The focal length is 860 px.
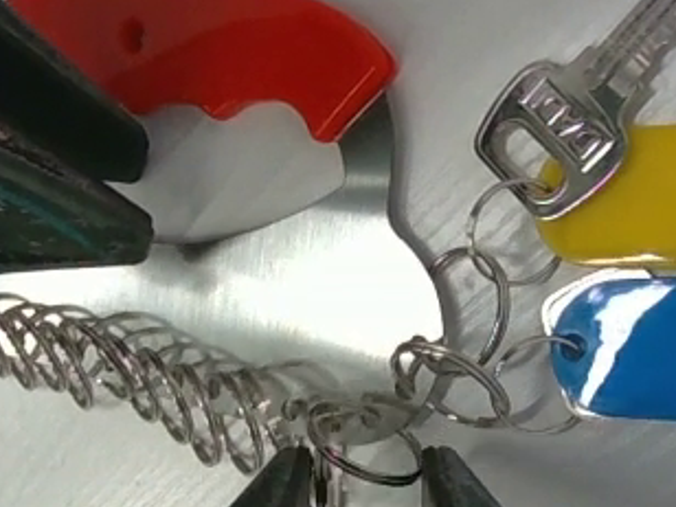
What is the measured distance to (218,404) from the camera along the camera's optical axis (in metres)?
0.180

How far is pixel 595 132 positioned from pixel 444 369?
48mm

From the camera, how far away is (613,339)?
0.440 ft

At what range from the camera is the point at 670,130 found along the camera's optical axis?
13.2 centimetres

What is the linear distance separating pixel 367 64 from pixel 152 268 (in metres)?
0.067

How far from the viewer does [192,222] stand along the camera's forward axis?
184 mm

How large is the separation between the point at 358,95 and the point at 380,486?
0.240 feet

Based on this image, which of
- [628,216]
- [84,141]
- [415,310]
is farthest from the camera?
[84,141]

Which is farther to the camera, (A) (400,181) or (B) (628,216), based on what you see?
(A) (400,181)

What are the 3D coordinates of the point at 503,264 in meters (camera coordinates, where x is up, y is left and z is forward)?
(-0.002, -0.029, 0.148)

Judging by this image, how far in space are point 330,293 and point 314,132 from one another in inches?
1.19

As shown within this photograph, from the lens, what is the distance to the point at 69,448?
207 millimetres

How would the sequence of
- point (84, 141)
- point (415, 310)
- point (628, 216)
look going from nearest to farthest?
point (628, 216) → point (415, 310) → point (84, 141)

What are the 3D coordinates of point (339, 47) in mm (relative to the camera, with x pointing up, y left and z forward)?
(37, 0, 161)

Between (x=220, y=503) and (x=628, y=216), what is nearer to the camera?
(x=628, y=216)

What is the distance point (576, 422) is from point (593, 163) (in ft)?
0.141

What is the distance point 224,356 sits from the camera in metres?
0.180

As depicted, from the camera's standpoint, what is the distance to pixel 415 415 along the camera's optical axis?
15.7cm

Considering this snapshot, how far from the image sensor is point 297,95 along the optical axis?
16.6 centimetres

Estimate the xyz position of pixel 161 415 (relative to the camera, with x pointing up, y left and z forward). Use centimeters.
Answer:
(-3.6, 3.9, 19.0)

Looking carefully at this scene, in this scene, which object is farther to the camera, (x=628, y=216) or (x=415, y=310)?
(x=415, y=310)

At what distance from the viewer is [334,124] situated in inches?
6.39

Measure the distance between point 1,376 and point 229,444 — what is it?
0.073m
